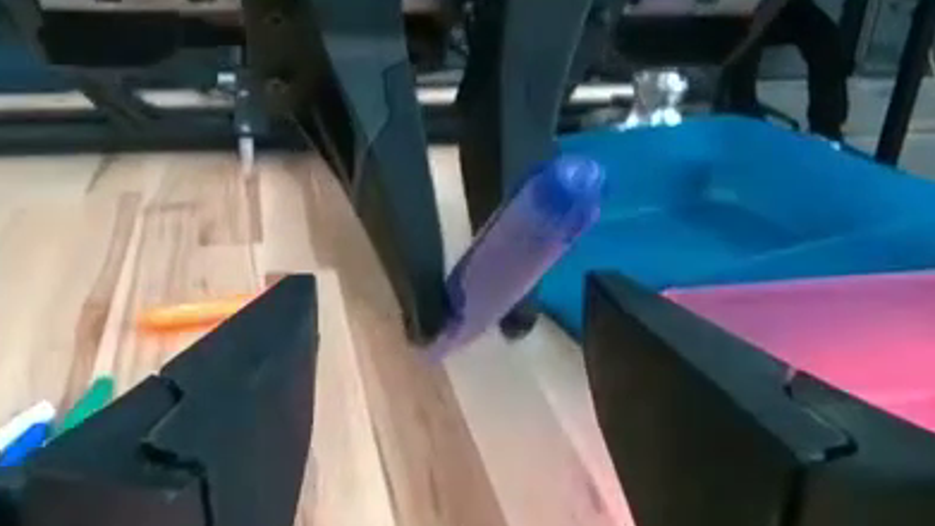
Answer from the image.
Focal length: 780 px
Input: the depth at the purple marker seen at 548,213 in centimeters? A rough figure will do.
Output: The camera depth at the purple marker seen at 548,213 is 11 cm.
